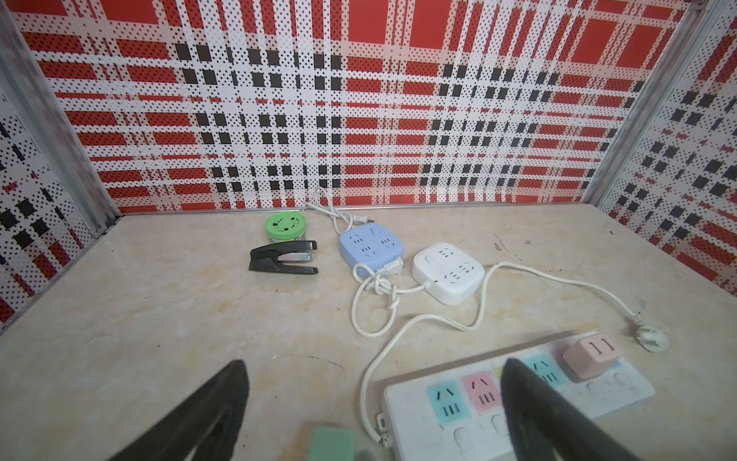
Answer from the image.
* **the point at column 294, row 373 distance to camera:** 305 mm
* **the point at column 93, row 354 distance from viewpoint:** 304 mm
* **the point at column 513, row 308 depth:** 405 mm
